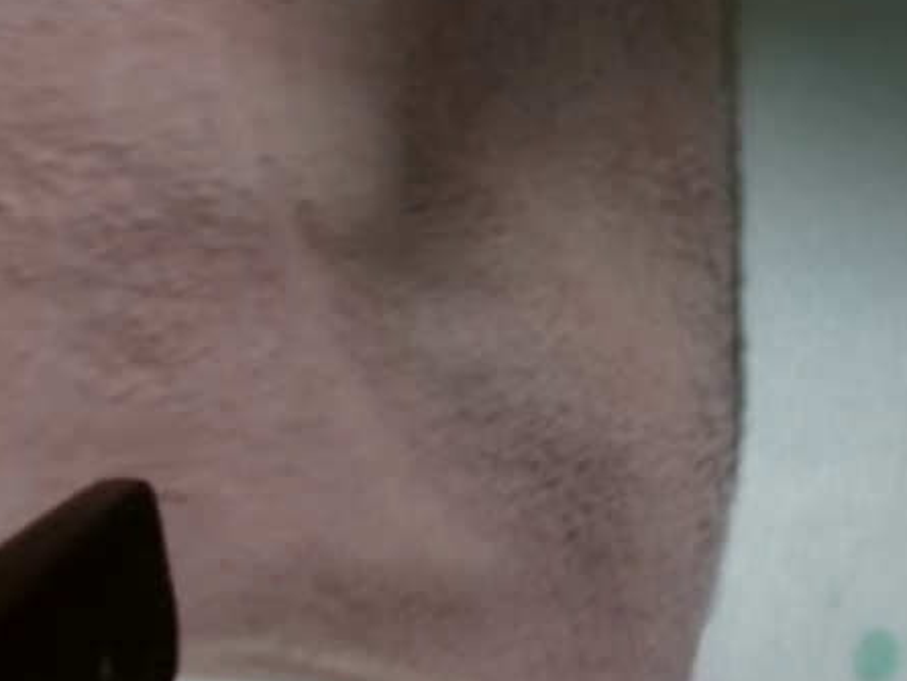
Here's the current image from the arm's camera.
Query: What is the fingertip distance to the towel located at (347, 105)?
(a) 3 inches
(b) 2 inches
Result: a
